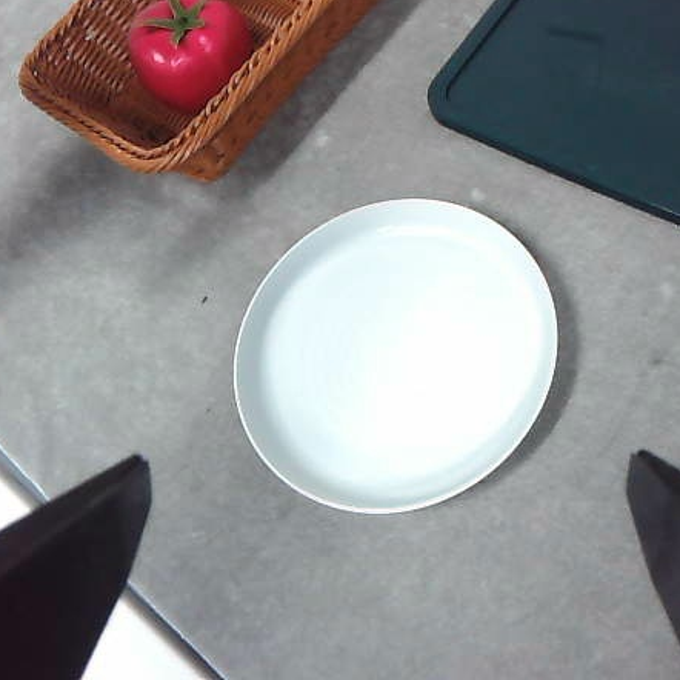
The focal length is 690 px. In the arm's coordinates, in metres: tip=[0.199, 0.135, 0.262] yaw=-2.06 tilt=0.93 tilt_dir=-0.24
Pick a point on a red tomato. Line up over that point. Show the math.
Red tomato: at (188, 46)
Where the gripper would land: (549, 620)
Gap right in the picture ≈ -0.186 m
Gap up in the picture ≈ 0.343 m
Picture right, in the arm's axes = (cos(yaw), sin(yaw)) = (cos(-2.06), sin(-2.06)) = (-0.470, -0.883)
Picture up, in the arm's axes = (-sin(yaw), cos(yaw)) = (0.883, -0.470)
Move = gap right × picture right + gap up × picture up = -0.186 × (-0.470, -0.883) + 0.343 × (0.883, -0.470) = (0.390, 0.003) m
Target = tip + move = (0.199, 0.135) + (0.390, 0.003) = (0.589, 0.138) m
Distance to move = √(0.390² + 0.003²) = 0.390 m
Lined up already (within 0.02 m)? 0.390 ≥ 0.02, so no
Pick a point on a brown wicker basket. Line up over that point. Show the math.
Brown wicker basket: at (216, 113)
Where the gripper would land: (549, 620)
Gap right in the picture ≈ -0.164 m
Gap up in the picture ≈ 0.287 m
Picture right, in the arm's axes = (cos(yaw), sin(yaw)) = (cos(-2.06), sin(-2.06)) = (-0.470, -0.883)
Picture up, in the arm's axes = (-sin(yaw), cos(yaw)) = (0.883, -0.470)
Move = gap right × picture right + gap up × picture up = -0.164 × (-0.470, -0.883) + 0.287 × (0.883, -0.470) = (0.331, 0.010) m
Target = tip + move = (0.199, 0.135) + (0.331, 0.010) = (0.530, 0.145) m
Distance to move = √(0.331² + 0.010²) = 0.331 m
Lined up already (within 0.02 m)? 0.331 ≥ 0.02, so no
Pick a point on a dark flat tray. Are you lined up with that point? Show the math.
Dark flat tray: at (670, 96)
Where the gripper would land: (549, 620)
Gap right in the picture ≈ 0.105 m
Gap up in the picture ≈ 0.282 m
Picture right, in the arm's axes = (cos(yaw), sin(yaw)) = (cos(-2.06), sin(-2.06)) = (-0.470, -0.883)
Picture up, in the arm's axes = (-sin(yaw), cos(yaw)) = (0.883, -0.470)
Move = gap right × picture right + gap up × picture up = 0.105 × (-0.470, -0.883) + 0.282 × (0.883, -0.470) = (0.200, -0.225) m
Target = tip + move = (0.199, 0.135) + (0.200, -0.225) = (0.399, -0.090) m
Distance to move = √(0.200² + (-0.225)²) = 0.301 m
Lined up (within 0.02 m)? 0.301 ≥ 0.02, so no
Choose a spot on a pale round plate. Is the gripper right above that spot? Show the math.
Pale round plate: at (396, 351)
Where the gripper would land: (549, 620)
Gap right in the picture ≈ -0.068 m
Gap up in the picture ≈ 0.141 m
Picture right, in the arm's axes = (cos(yaw), sin(yaw)) = (cos(-2.06), sin(-2.06)) = (-0.470, -0.883)
Picture up, in the arm's axes = (-sin(yaw), cos(yaw)) = (0.883, -0.470)
Move = gap right × picture right + gap up × picture up = -0.068 × (-0.470, -0.883) + 0.141 × (0.883, -0.470) = (0.156, -0.006) m
Target = tip + move = (0.199, 0.135) + (0.156, -0.006) = (0.355, 0.129) m
Distance to move = √(0.156² + (-0.006)²) = 0.156 m
Lined up (within 0.02 m)? 0.156 ≥ 0.02, so no
